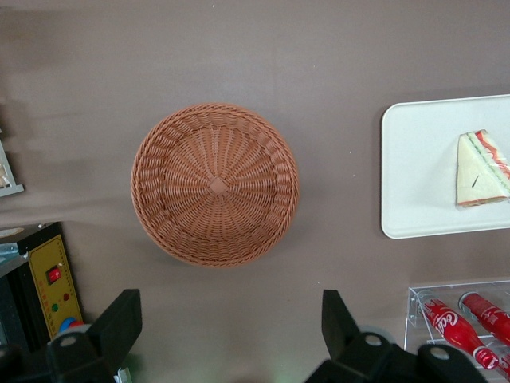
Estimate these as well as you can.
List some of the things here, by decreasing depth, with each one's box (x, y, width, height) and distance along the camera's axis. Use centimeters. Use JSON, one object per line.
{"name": "clear plastic bin", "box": [404, 281, 106, 101], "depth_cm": 68.0}
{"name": "red soda bottle", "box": [459, 292, 51, 53], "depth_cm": 60.1}
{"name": "white rectangular tray", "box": [382, 95, 128, 144], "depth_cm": 59.2}
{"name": "round wicker basket", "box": [131, 104, 168, 163], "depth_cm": 58.4}
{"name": "red soda bottle", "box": [418, 290, 81, 79], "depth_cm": 55.0}
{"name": "sandwich wedge", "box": [457, 130, 53, 77], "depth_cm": 54.9}
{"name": "black and yellow machine", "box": [0, 223, 82, 130], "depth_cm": 51.4}

